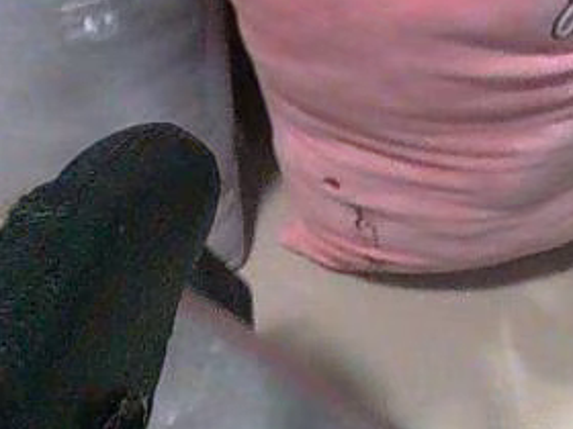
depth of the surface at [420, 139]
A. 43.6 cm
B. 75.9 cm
A. 43.6 cm

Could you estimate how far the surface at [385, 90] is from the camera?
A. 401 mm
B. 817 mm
A. 401 mm

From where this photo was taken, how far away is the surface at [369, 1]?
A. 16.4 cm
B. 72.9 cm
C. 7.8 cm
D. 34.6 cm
D. 34.6 cm

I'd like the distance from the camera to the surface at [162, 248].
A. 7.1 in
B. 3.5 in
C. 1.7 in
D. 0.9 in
B. 3.5 in

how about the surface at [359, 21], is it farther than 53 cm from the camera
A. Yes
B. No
B. No

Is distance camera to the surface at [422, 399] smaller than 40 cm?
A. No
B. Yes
A. No

